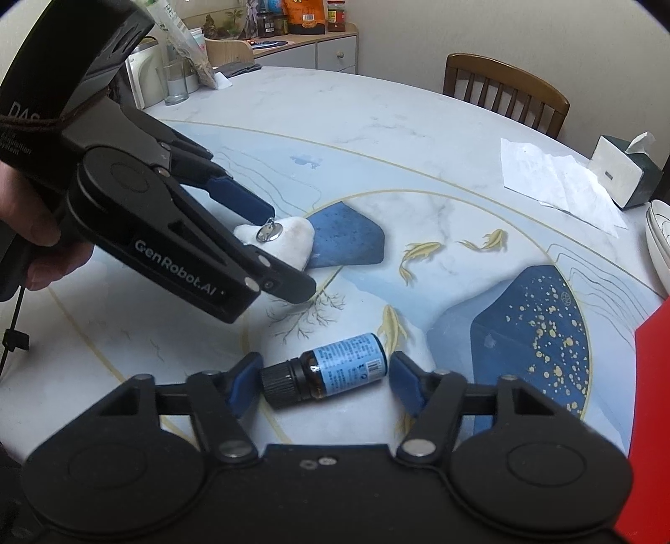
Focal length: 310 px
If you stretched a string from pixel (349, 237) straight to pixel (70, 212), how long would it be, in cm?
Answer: Around 18.5 centimetres, point to point.
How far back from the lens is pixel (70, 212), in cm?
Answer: About 7.7 centimetres.
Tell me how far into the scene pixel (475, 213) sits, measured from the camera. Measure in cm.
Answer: Estimated at 25.2 centimetres.
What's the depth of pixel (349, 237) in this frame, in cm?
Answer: Maybe 23.1 centimetres.
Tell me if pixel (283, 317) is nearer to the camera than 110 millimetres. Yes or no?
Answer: No
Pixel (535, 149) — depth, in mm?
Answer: Pixel (535, 149) sits about 335 millimetres away.
